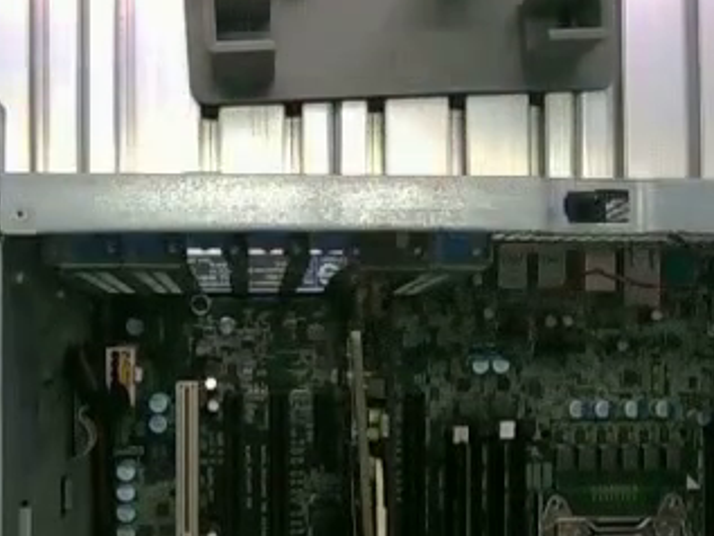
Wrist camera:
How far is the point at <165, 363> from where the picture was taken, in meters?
Roughly 0.394 m.
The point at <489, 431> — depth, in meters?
Roughly 0.404 m.
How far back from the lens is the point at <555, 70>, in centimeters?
Roughly 44.4 cm.
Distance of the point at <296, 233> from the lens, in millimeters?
Roughly 264 mm.
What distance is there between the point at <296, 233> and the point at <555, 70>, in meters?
Roughly 0.229 m.
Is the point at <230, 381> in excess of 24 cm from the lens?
Yes.
